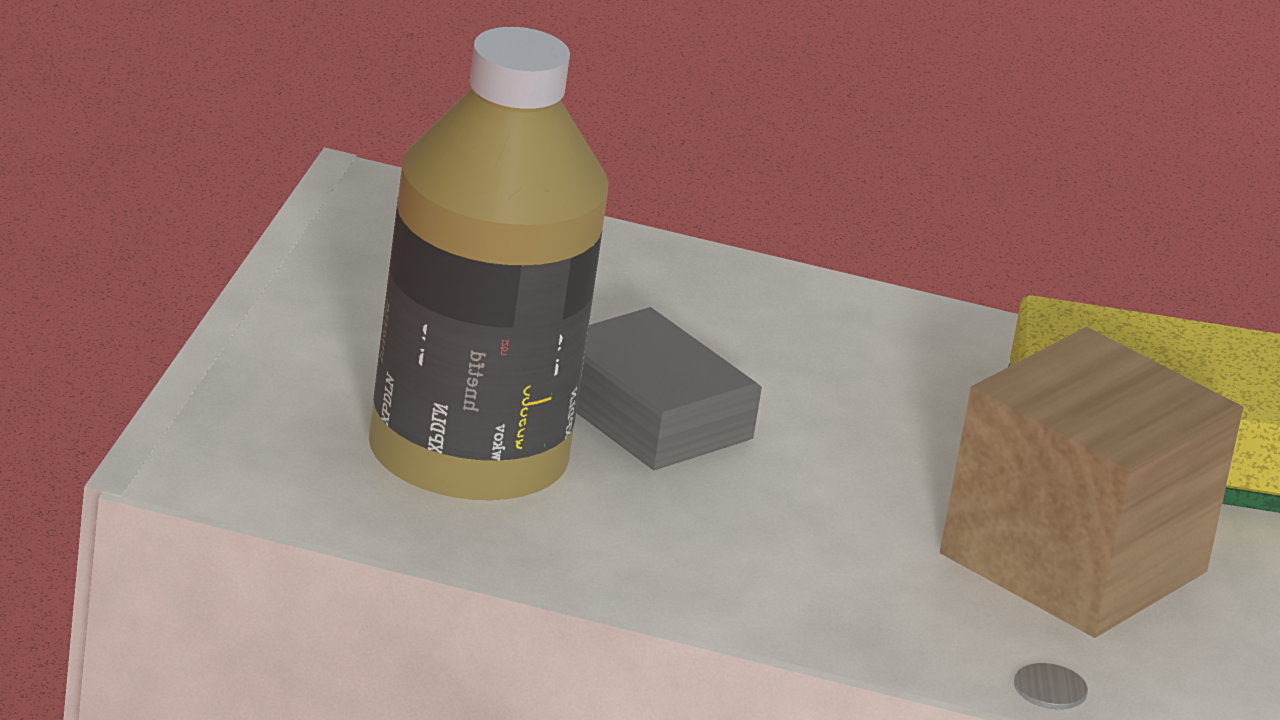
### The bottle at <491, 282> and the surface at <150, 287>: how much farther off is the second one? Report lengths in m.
The offset in depth of the surface at <150, 287> relative to the bottle at <491, 282> is 1.09 m.

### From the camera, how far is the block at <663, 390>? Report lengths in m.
From the viewpoint of this photo, the block at <663, 390> is 1.65 m away.

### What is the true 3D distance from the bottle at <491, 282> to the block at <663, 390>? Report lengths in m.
Measured in 3D, the distance from the bottle at <491, 282> to the block at <663, 390> is 0.10 m.

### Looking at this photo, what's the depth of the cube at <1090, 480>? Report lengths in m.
Relative to the camera, the cube at <1090, 480> sits at a depth of 1.58 m.

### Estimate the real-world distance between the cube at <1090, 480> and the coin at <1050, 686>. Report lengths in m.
Going straight from the cube at <1090, 480> to the coin at <1050, 686> covers 0.07 m.

